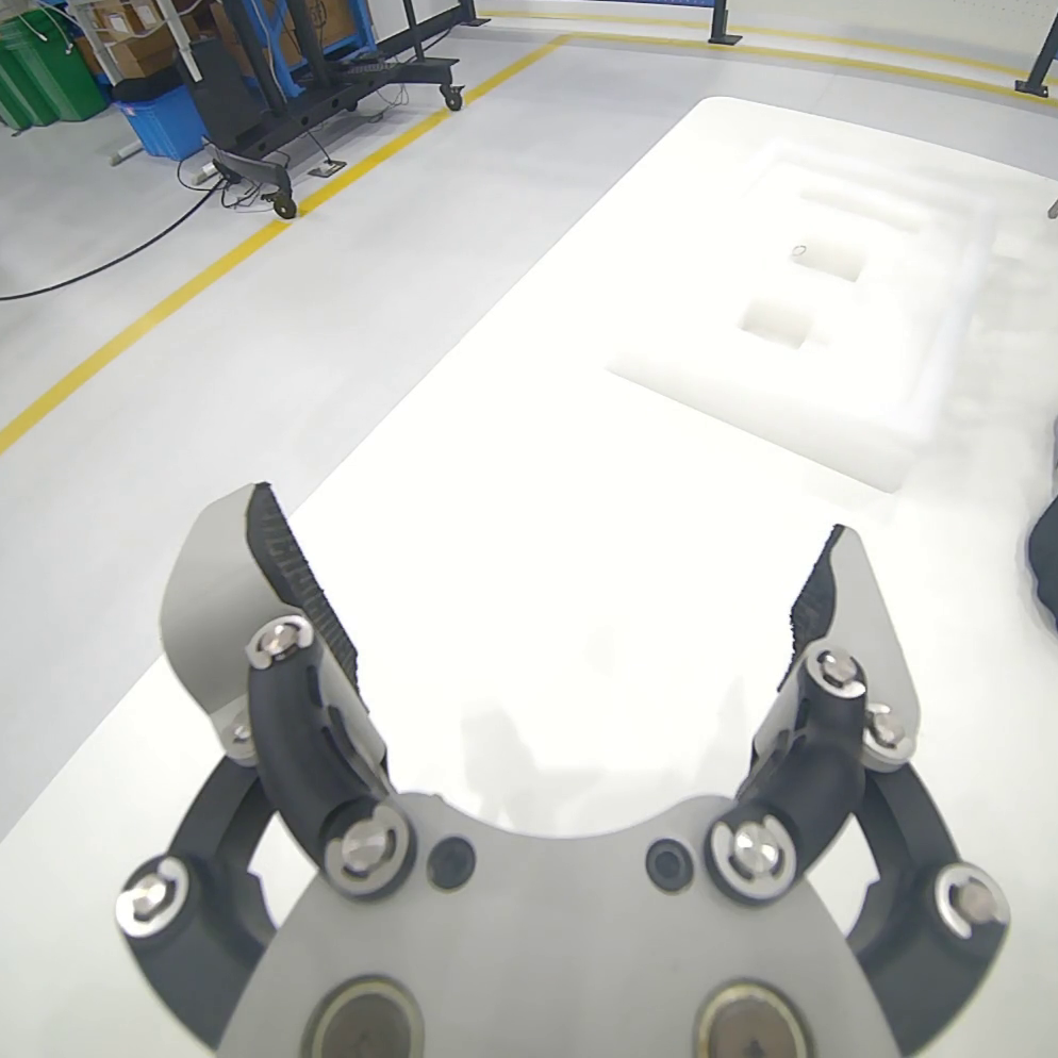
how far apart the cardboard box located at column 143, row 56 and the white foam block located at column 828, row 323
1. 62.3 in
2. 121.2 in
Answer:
2.
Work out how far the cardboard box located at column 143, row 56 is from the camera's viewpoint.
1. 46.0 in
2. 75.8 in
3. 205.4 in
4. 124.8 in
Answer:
2.
